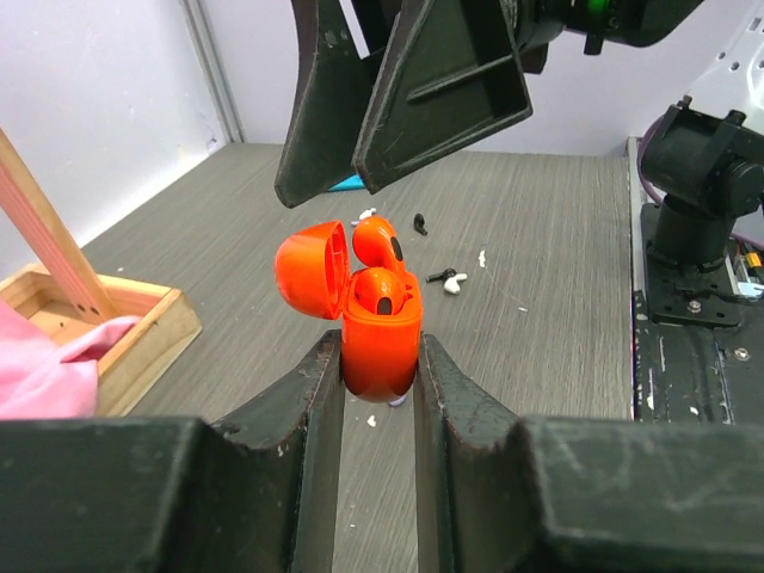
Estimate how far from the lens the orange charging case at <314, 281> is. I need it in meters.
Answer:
Roughly 0.112 m.
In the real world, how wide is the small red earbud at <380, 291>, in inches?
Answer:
Roughly 0.5 in.
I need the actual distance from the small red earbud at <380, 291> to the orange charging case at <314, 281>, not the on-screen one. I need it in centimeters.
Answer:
Roughly 1.6 cm.
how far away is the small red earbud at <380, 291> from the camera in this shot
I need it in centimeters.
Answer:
Roughly 11.6 cm.
